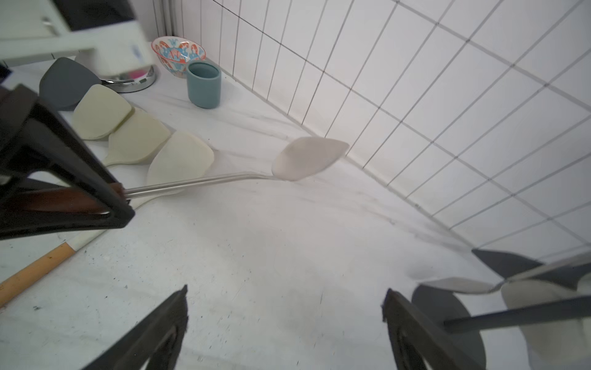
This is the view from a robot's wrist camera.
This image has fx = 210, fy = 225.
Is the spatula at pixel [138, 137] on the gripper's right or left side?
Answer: Left.
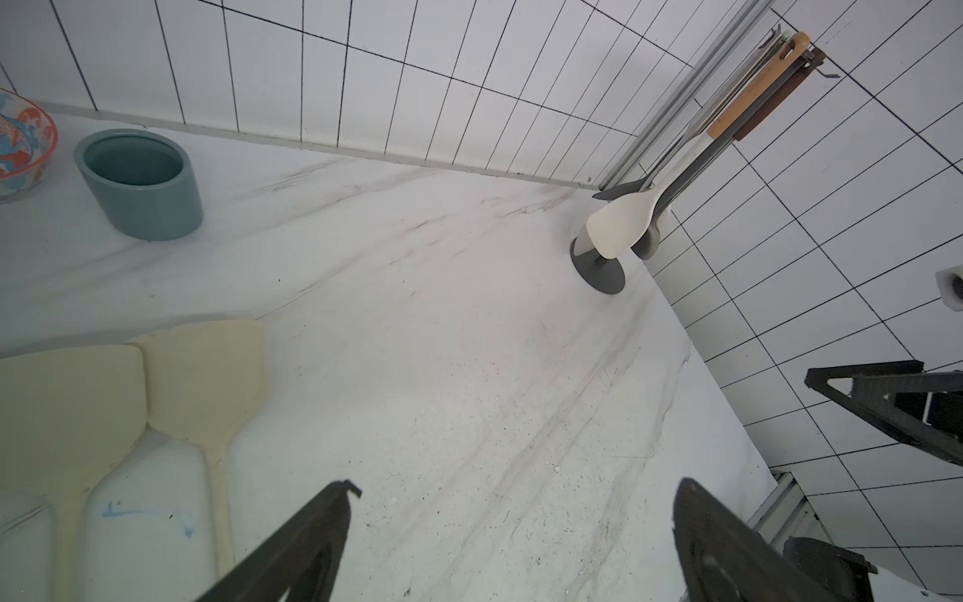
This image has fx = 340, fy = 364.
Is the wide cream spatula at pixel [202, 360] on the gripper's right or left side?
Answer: Left.
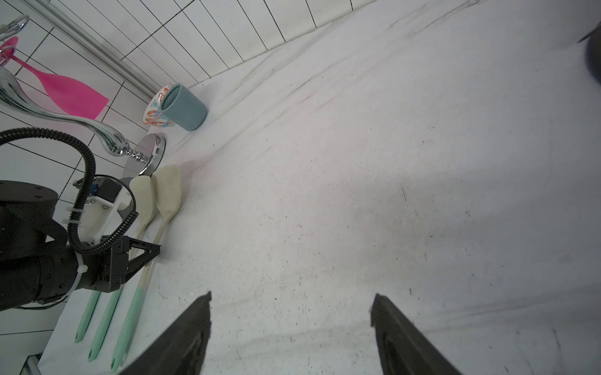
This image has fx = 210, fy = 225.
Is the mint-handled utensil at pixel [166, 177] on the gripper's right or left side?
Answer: Left.
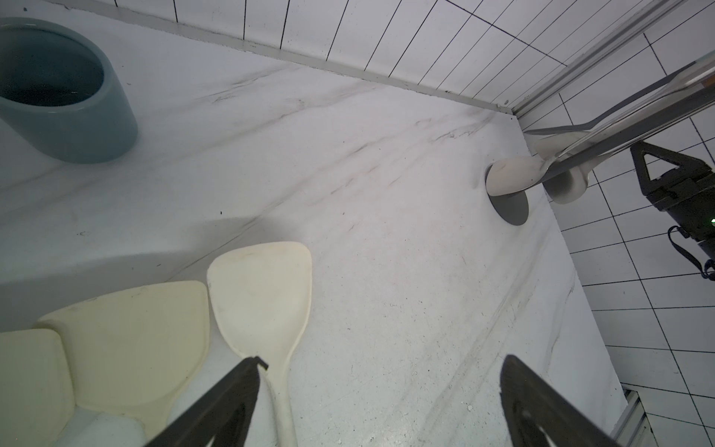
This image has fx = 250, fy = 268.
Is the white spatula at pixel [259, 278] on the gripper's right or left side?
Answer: Left.
